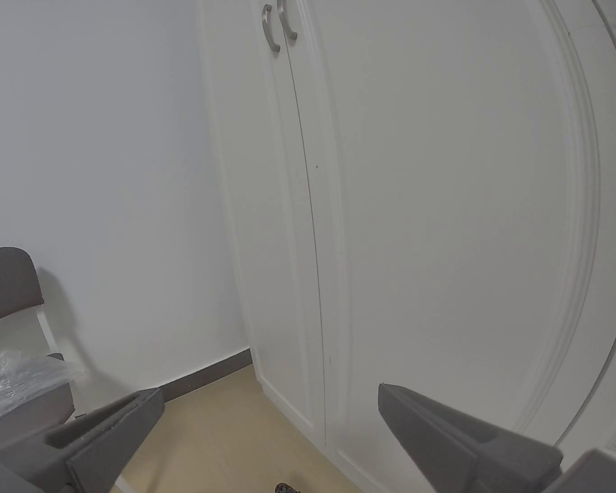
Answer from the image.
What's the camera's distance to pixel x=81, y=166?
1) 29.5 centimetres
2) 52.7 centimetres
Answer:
2
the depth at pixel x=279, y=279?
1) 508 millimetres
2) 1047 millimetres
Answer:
1
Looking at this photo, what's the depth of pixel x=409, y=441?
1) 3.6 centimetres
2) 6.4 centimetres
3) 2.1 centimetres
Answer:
2
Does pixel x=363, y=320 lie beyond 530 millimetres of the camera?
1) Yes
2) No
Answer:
2
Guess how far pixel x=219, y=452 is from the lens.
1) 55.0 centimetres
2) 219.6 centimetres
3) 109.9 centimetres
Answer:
1
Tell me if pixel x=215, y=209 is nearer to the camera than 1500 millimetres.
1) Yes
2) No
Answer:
1
